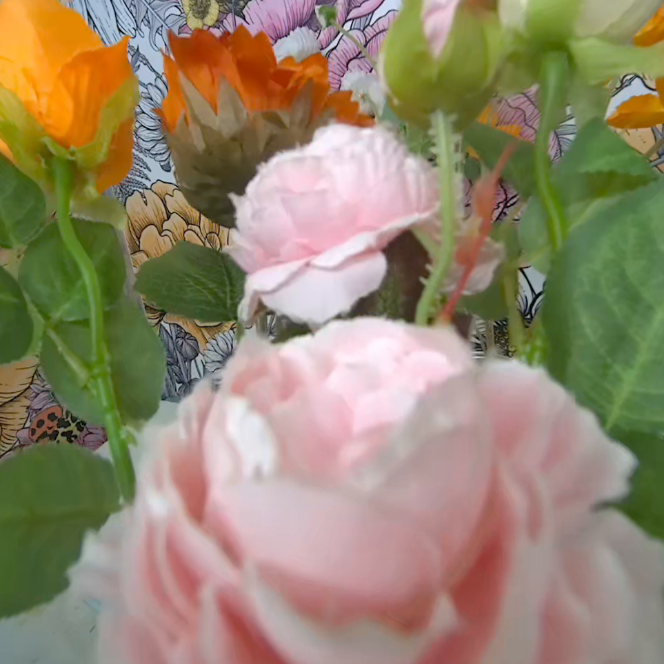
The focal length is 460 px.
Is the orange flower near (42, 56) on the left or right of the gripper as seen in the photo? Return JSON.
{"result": "left"}
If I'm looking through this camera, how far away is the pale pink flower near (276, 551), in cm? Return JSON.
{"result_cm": 6.3}
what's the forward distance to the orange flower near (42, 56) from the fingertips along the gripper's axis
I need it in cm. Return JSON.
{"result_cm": 10.7}
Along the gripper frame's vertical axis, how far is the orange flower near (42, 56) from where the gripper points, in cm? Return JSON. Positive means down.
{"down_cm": -8.0}
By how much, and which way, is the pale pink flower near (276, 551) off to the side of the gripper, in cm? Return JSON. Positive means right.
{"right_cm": -0.8}
